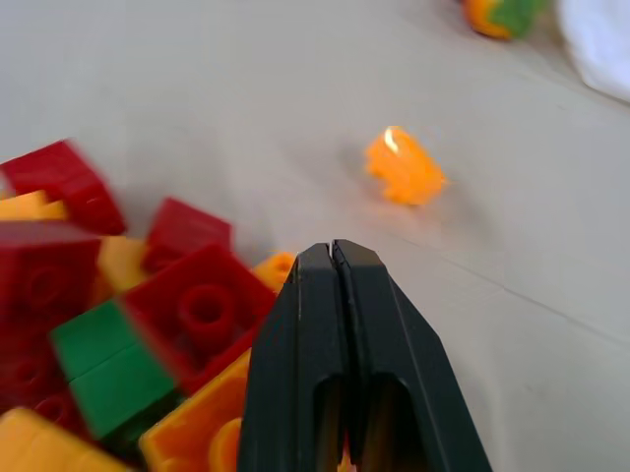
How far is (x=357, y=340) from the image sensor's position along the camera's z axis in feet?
0.206

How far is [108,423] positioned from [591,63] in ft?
1.234

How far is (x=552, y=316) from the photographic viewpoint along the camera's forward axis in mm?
166

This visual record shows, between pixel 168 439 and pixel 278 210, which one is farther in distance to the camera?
pixel 278 210

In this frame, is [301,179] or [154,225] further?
[301,179]

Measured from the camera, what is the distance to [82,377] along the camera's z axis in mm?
106

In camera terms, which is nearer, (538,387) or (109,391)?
(109,391)

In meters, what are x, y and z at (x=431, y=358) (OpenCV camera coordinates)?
(0.019, 0.020, 0.062)

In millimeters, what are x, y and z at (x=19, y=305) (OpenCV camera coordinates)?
(-83, 20, 110)

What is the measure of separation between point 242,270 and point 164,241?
3.0 centimetres

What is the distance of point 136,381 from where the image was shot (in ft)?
0.348

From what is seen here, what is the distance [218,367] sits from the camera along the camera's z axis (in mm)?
107

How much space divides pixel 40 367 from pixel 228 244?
0.217 feet

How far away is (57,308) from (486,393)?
0.490 feet

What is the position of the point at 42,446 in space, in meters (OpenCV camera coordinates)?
(-0.063, 0.050, 0.090)

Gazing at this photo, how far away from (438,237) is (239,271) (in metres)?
0.106

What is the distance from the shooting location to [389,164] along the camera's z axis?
0.610 ft

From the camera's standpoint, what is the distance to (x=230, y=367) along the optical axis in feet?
0.333

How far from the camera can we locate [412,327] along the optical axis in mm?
66

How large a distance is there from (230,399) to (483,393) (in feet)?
0.319

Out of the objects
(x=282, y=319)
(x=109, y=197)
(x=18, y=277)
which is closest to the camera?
(x=282, y=319)

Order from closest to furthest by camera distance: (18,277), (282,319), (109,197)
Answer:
(282,319) → (18,277) → (109,197)

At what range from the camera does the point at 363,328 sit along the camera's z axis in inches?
2.50
